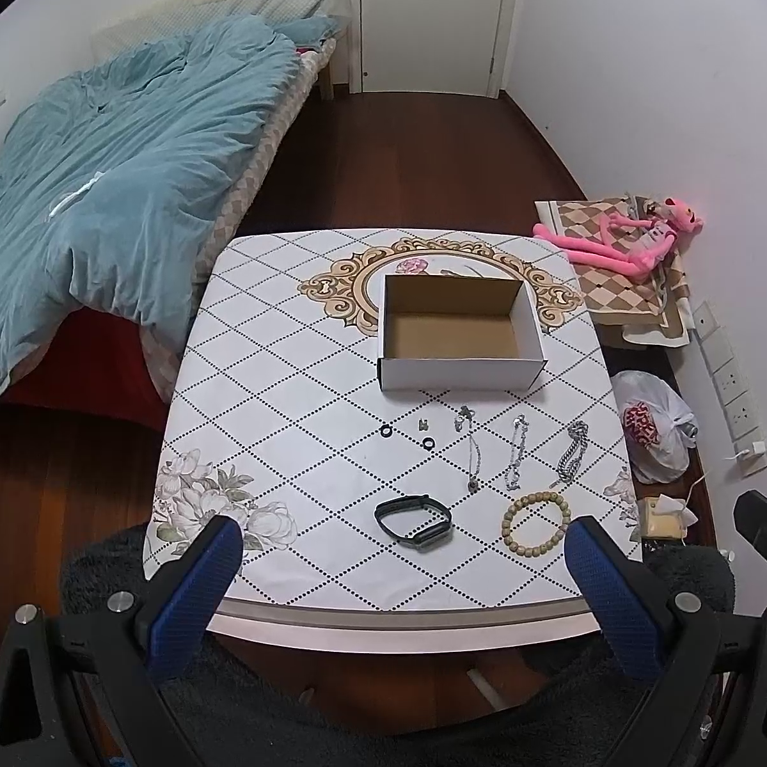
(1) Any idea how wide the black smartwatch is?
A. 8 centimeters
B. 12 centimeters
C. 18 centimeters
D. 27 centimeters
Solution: A.
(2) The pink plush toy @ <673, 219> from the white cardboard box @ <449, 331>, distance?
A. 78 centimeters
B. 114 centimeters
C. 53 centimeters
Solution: A.
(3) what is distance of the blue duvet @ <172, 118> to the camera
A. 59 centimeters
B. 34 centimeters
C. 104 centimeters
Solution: A.
